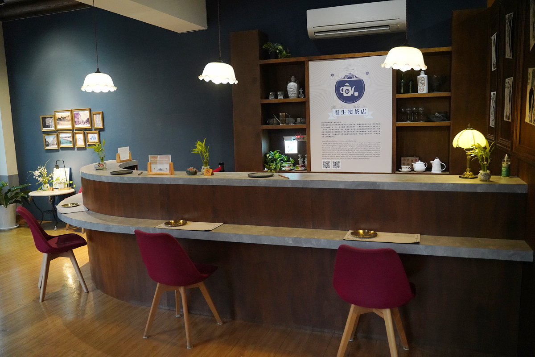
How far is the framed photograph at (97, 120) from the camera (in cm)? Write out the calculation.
Edge pixels: (97, 111), (98, 128)
True size: about 24.6 cm
Size in pixels = sqrt((98 - 97)^2 + (128 - 111)^2) = 17 px
Focal length: about 430 px
Distance = focal length * true size / size in pixels = 430 * 24.6 / 17 = 622.2 cm
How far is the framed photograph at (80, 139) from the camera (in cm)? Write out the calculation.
Edge pixels: (79, 130), (80, 147)
True size: about 24.8 cm
Size in pixels = sqrt((80 - 79)^2 + (147 - 130)^2) = 17 px
Distance = focal length * true size / size in pixels = 430 * 24.8 / 17 = 627.3 cm
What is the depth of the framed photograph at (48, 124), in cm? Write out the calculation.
Edge pixels: (47, 115), (47, 130)
True size: about 23.7 cm
Size in pixels = 130 - 115 = 15 px
Distance = focal length * true size / size in pixels = 430 * 23.7 / 15 = 679.4 cm
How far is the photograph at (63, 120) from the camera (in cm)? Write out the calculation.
Edge pixels: (63, 110), (63, 129)
True size: about 30.2 cm
Size in pixels = 129 - 110 = 19 px
Distance = focal length * true size / size in pixels = 430 * 30.2 / 19 = 683.5 cm
